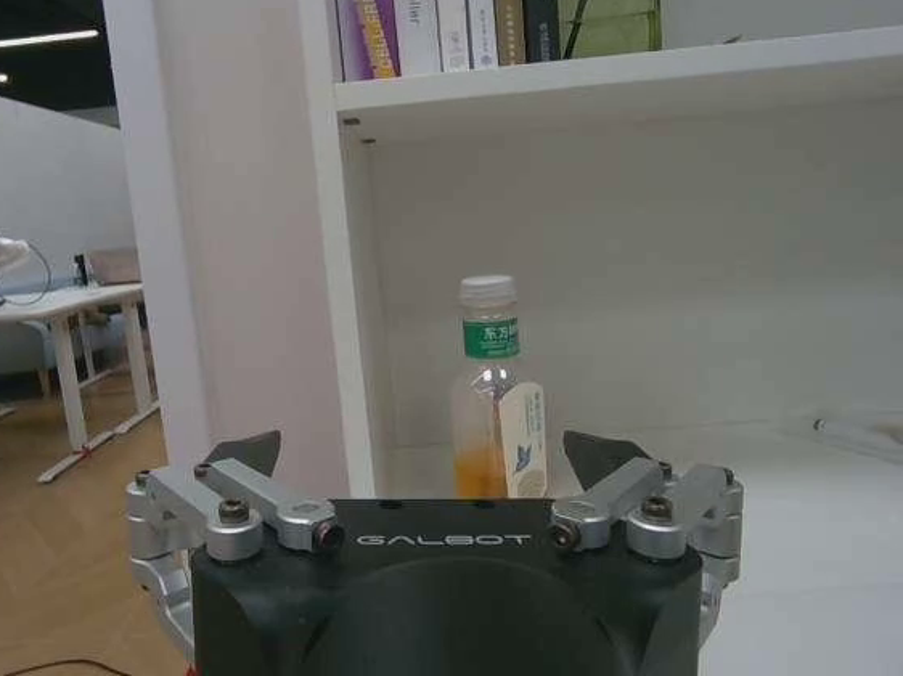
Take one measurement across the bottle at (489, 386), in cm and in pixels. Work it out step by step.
Actual span ≈ 6.2 cm
Edges: (454, 388), (539, 385)
Span in pixels = √((539 − 454)² + (388 − 385)²) = 85 px
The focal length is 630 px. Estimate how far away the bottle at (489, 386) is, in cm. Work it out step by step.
Distance = focal length × actual span ÷ span in pixels = 630 × 6.2 ÷ 85 = 46.0 cm
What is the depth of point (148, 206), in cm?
68.4
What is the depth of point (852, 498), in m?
0.50
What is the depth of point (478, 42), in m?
0.46
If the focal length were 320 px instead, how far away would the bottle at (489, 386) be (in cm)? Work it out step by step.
Distance = focal length × actual span ÷ span in pixels = 320 × 6.2 ÷ 85 = 23.3 cm
